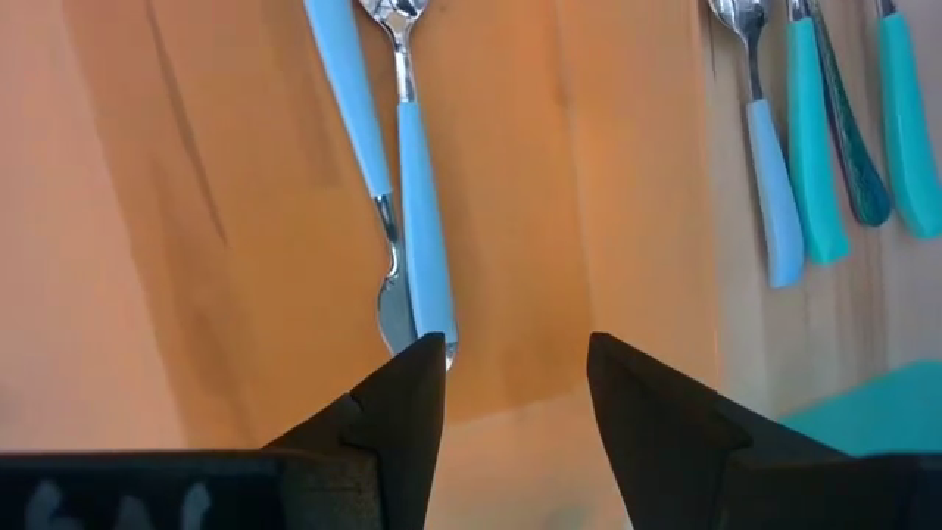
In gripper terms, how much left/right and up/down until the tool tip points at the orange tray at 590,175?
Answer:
3.8 centimetres right, 2.4 centimetres up
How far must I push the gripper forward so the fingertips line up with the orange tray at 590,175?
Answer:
~10.5 centimetres
